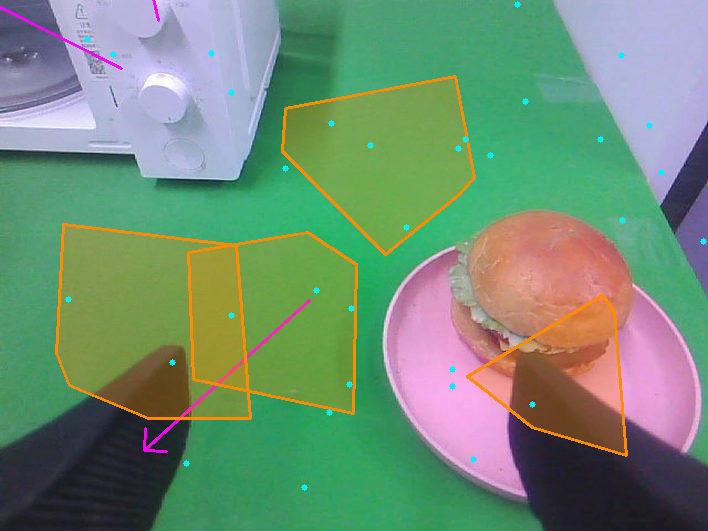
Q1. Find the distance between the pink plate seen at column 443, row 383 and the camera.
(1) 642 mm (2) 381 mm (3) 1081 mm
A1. (2) 381 mm

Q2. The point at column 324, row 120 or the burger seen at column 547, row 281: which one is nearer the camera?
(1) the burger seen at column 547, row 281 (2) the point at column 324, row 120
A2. (1) the burger seen at column 547, row 281

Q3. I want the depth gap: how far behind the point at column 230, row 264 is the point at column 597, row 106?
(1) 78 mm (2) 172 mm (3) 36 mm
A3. (2) 172 mm

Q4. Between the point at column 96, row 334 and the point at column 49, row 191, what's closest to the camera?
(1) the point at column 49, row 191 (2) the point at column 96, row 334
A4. (2) the point at column 96, row 334

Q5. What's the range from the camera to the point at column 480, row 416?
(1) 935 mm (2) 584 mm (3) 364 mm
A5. (3) 364 mm

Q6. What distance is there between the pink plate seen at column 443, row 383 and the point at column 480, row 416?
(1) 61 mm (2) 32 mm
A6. (2) 32 mm

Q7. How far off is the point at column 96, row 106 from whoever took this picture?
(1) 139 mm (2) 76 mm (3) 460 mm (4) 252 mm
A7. (3) 460 mm

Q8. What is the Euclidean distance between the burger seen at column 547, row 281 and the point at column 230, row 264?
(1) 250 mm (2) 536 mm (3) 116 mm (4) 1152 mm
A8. (1) 250 mm

